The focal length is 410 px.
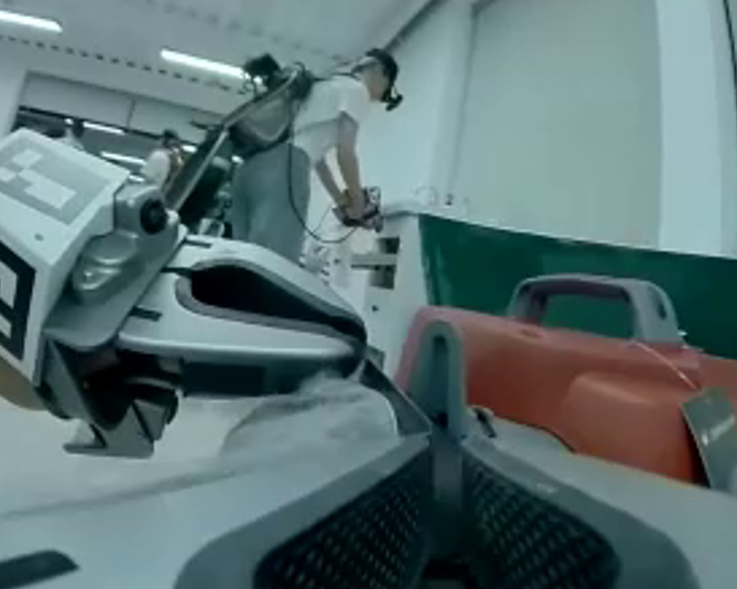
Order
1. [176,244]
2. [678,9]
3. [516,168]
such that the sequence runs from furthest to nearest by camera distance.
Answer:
1. [516,168]
2. [678,9]
3. [176,244]

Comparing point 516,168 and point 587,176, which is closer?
point 587,176

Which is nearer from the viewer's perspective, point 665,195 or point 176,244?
point 176,244

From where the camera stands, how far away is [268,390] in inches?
7.28

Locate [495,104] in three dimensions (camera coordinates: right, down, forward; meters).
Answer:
(0.701, -1.082, 2.108)

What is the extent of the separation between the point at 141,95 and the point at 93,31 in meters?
0.976

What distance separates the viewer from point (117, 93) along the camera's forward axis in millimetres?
4519

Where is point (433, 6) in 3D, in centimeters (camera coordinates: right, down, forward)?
(42.6, -219.8, 268.2)

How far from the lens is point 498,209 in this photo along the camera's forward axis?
2008 millimetres

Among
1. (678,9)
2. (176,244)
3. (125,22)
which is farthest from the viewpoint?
(125,22)

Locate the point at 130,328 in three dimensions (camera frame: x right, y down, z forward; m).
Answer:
(-0.100, 0.016, 0.170)

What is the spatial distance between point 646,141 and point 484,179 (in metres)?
0.989

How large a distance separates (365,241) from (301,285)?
5.765 feet

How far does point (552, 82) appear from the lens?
170.9cm

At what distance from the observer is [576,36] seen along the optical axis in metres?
1.566

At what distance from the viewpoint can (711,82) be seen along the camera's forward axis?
866mm

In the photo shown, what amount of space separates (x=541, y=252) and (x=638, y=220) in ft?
3.046

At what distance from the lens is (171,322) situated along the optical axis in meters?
0.177

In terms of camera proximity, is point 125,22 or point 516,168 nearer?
point 516,168

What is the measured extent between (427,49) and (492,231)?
2550mm

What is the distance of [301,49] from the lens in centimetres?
398.0

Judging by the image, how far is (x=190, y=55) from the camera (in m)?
3.755

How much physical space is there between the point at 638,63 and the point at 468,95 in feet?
4.117
